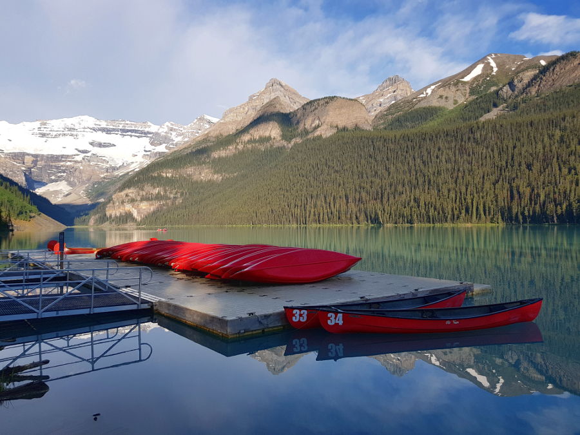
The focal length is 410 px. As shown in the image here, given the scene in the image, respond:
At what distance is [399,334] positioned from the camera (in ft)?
37.8

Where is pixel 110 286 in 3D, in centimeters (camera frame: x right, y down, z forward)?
(-595, 228, 1369)

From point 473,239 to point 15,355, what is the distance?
177 ft

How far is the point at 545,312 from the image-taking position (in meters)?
14.3

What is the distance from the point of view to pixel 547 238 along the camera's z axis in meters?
51.9

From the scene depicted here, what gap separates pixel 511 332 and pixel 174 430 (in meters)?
10.0

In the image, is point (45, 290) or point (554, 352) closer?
point (554, 352)

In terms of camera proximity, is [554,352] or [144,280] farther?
[144,280]

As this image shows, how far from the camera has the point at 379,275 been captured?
19.1 m

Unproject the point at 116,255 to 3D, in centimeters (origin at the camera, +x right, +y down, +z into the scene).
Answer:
(-1125, 247, 2686)

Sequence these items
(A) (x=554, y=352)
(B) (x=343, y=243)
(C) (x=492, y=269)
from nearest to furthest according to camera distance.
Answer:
(A) (x=554, y=352)
(C) (x=492, y=269)
(B) (x=343, y=243)

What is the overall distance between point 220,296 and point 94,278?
396 cm

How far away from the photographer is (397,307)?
1334 centimetres

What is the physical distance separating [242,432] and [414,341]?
612 cm

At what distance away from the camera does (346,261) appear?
683 inches

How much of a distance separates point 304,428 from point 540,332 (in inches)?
354

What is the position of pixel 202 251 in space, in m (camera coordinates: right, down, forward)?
(-4.34, 1.68, 20.36)

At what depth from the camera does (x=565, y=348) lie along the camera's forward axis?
10.5 m

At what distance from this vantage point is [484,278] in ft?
68.9

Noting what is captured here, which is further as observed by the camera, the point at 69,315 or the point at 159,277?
the point at 159,277

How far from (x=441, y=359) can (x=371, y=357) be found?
1.62m

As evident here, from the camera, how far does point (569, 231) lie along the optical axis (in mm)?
72438

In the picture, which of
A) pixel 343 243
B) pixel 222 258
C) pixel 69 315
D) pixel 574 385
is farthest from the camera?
pixel 343 243
